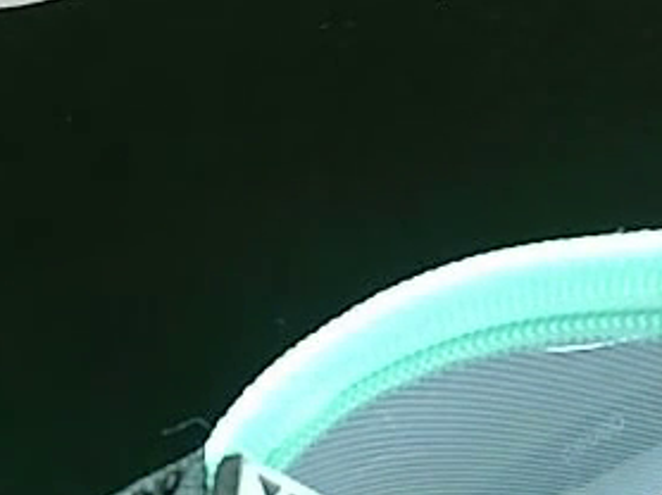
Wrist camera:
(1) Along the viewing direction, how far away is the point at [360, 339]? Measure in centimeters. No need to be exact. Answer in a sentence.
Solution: I'd say 15 cm.
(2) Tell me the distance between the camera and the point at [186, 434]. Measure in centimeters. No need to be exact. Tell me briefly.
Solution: About 25 cm from the camera.
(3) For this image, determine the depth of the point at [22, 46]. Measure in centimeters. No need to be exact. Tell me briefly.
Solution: Estimated at 27 cm.
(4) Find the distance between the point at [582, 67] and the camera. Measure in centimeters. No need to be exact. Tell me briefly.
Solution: Looks like 26 cm.
